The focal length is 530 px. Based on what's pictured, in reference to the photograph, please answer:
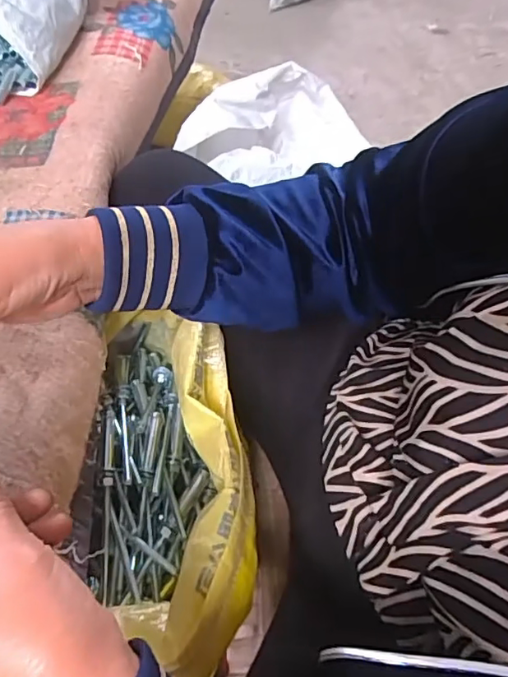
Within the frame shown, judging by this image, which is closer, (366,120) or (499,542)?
(499,542)

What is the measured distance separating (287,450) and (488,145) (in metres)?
0.301

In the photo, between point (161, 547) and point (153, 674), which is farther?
point (161, 547)

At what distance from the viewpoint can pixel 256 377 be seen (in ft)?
1.670

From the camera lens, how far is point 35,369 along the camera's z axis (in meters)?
0.351

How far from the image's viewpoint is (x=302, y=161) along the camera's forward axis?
87.0cm

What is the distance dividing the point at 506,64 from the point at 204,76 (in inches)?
40.43

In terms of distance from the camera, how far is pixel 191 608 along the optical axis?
1.012 ft

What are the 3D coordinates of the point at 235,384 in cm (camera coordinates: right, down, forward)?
(-2.2, 4.3, 52.1)

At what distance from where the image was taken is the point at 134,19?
2.260 ft

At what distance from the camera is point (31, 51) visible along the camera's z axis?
539 millimetres

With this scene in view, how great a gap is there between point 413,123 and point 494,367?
143.9 centimetres

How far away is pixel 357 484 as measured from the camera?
34.7 cm

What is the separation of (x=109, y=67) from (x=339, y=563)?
57.4 centimetres

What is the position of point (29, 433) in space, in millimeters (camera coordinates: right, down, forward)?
(-146, 61, 328)

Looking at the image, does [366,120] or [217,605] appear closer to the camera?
[217,605]

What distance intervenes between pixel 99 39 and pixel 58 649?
687 millimetres

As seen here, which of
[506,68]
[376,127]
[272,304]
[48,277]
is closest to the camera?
[48,277]

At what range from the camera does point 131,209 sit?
0.305 metres

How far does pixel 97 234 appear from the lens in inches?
11.21

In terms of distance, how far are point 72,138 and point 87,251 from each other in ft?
0.934

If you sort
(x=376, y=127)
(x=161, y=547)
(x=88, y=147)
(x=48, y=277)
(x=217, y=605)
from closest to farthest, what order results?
(x=48, y=277) < (x=217, y=605) < (x=161, y=547) < (x=88, y=147) < (x=376, y=127)

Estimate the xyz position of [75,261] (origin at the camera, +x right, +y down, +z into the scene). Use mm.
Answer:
(-99, -42, 274)
